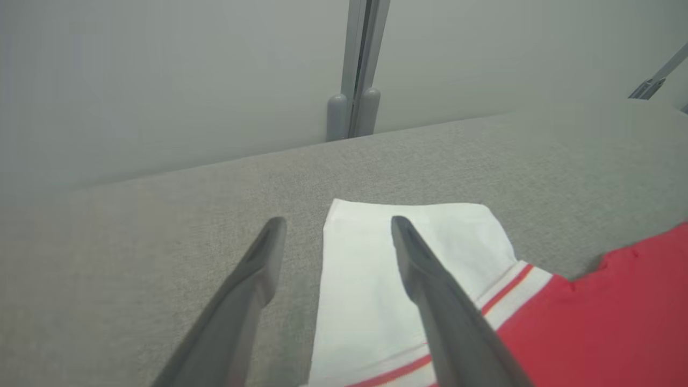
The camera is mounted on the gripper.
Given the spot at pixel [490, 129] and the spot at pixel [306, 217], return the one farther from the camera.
Probably the spot at pixel [490, 129].
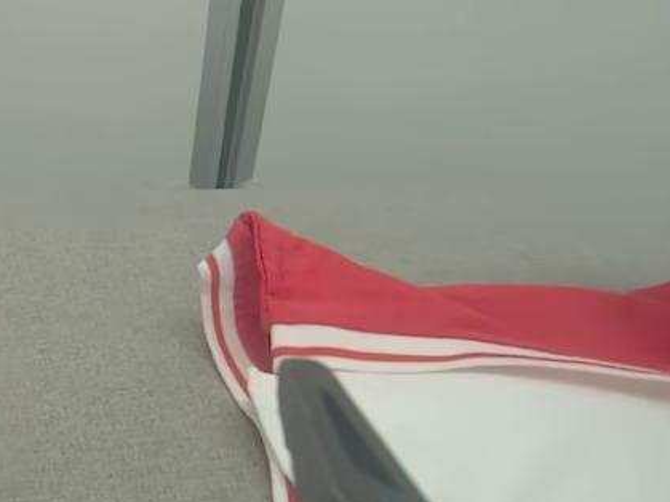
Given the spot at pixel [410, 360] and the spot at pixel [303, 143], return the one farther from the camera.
Probably the spot at pixel [303, 143].
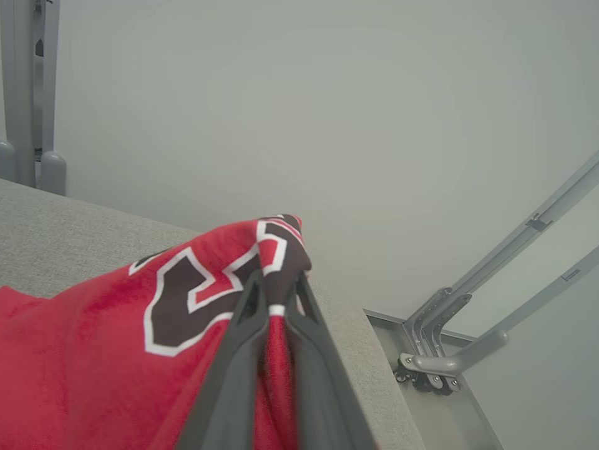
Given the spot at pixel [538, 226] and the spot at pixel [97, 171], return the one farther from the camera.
Probably the spot at pixel [538, 226].
